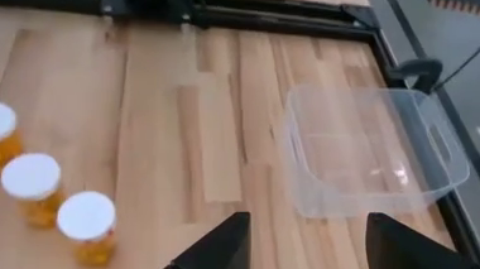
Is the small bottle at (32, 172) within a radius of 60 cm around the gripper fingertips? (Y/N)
Y
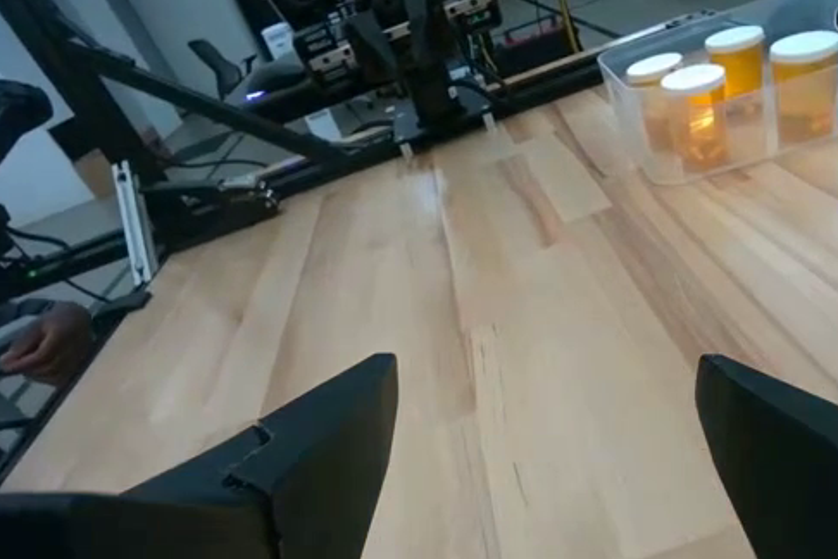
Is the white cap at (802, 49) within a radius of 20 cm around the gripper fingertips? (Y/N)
N
